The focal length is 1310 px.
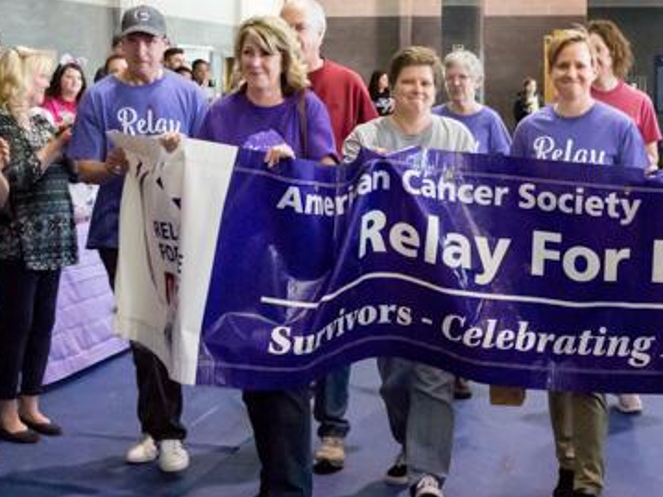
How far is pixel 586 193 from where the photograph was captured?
154 inches

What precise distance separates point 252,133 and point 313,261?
0.66m

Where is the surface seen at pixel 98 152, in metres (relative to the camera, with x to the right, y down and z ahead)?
(-0.91, -0.38, 5.32)

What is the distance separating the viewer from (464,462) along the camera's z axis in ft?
17.2

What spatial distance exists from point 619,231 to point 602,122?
0.77 meters

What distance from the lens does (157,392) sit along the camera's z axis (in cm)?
522

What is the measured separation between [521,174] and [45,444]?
2.66m

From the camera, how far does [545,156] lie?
14.9 ft

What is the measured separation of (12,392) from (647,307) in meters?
2.99

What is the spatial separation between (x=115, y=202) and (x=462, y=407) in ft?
6.51

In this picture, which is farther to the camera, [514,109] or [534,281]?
[514,109]

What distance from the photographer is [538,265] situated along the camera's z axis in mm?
3958

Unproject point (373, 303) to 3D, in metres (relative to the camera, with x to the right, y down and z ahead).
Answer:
(0.14, 0.17, 4.09)

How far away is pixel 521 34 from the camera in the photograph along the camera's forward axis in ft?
64.3

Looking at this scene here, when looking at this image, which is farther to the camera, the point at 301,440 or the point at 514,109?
the point at 514,109

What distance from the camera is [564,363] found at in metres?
3.98

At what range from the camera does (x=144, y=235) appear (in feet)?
14.5

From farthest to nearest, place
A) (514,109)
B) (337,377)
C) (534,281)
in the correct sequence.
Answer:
(514,109) > (337,377) > (534,281)

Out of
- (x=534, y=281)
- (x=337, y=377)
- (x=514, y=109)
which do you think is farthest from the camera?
(x=514, y=109)

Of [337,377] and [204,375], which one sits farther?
[337,377]

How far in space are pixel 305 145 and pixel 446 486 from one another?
1.41 m

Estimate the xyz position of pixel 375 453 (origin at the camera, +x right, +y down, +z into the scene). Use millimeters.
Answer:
(191, 853, 5451)

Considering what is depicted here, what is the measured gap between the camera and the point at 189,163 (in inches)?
161
